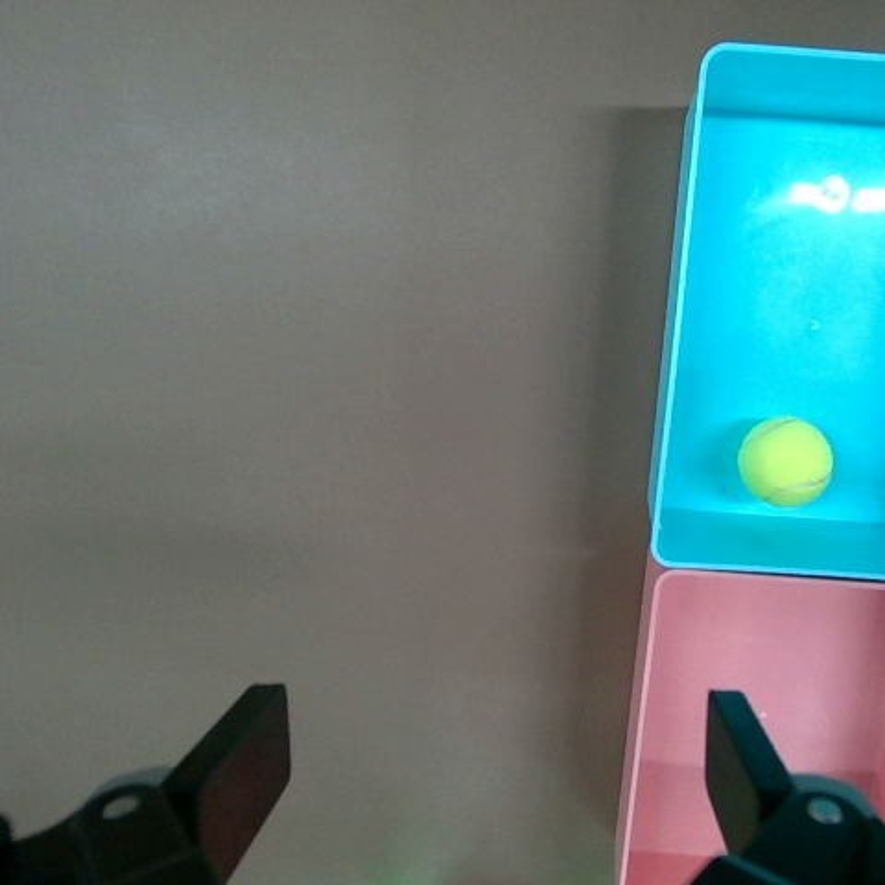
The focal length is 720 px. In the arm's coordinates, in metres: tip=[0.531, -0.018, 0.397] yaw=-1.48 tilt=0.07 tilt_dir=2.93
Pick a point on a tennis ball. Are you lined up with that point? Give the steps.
Tennis ball: pixel (786, 456)
Going straight down, the gripper lands at: (542, 428)
Gap right in the image ≈ 0.172 m
Gap up in the image ≈ -0.012 m
Image right, in the arm's axes = (cos(yaw), sin(yaw)) = (cos(-1.48), sin(-1.48)) = (0.091, -0.996)
Image up, in the arm's axes = (-sin(yaw), cos(yaw)) = (0.996, 0.091)
Move = gap right · image right + gap up · image up = 0.172 · (0.091, -0.996) + (-0.012) · (0.996, 0.091) = (0.004, -0.172) m
Goal = tip + move = (0.531, -0.018) + (0.004, -0.172) = (0.535, -0.190) m
Length of the move = √(0.004² + (-0.172)²) = 0.172 m
Lined up (within 0.02 m)? 0.172 ≥ 0.02, so no
